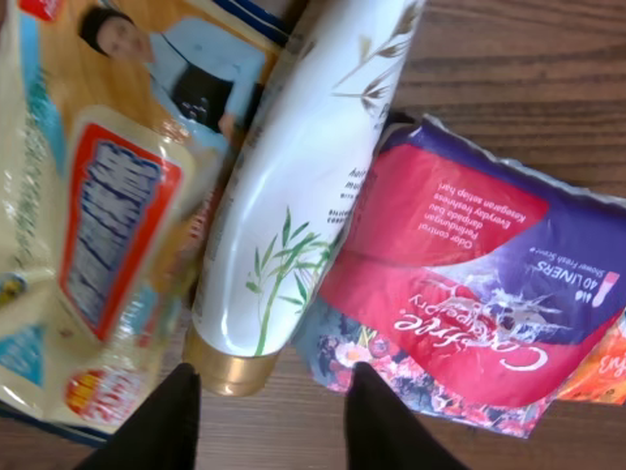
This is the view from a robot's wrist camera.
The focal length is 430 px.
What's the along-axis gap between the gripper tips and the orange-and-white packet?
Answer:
10.5 cm forward.
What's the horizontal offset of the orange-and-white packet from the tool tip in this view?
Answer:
Just about 19.0 cm to the right.
